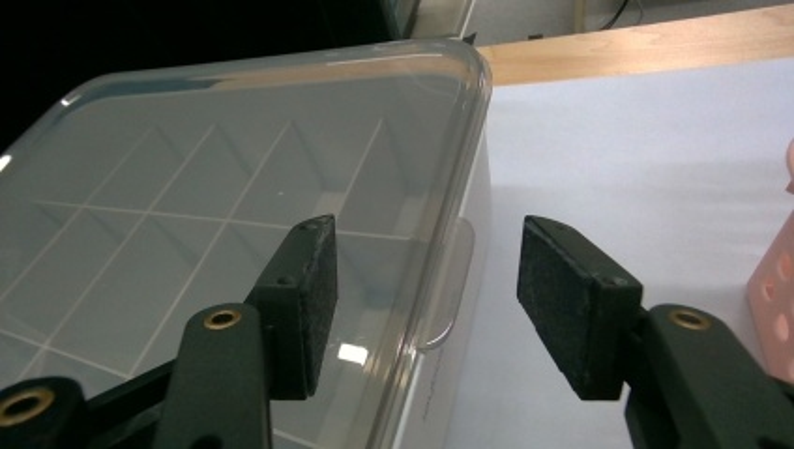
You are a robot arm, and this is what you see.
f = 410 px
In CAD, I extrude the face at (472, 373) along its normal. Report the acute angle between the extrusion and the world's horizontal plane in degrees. 90
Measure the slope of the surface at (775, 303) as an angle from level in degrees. 88
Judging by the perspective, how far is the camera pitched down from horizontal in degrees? 48
